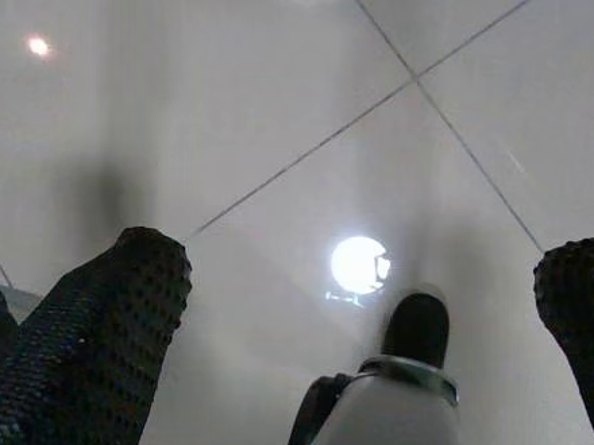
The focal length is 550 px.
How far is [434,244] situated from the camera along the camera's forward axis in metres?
0.60

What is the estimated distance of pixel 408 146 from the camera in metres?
0.61

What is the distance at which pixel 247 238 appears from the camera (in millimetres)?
647

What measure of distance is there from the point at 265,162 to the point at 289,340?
21.1cm

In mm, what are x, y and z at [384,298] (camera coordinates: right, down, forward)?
(100, 87, 615)

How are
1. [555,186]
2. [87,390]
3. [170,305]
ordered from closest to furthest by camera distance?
[87,390]
[170,305]
[555,186]

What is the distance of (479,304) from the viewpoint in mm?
593

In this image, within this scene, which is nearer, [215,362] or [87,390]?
[87,390]

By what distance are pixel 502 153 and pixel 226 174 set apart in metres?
0.32

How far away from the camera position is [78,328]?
2.74 inches

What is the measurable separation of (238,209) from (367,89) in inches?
8.22

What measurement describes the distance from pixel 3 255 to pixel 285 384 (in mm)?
399

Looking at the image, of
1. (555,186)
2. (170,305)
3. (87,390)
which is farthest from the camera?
(555,186)

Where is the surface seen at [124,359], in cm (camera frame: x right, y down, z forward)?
(-2.3, 1.8, 7.3)

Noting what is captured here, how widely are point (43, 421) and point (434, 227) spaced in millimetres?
576

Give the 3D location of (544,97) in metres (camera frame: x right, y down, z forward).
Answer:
(0.278, -0.140, 0.586)

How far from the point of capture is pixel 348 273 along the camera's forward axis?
62.1cm

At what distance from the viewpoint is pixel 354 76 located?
0.63 meters

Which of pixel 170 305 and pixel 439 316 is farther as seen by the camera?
pixel 439 316

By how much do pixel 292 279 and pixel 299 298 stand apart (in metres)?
0.02

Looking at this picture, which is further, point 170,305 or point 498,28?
point 498,28

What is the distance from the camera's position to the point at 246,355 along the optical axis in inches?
25.28

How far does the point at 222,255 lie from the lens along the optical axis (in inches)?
25.73
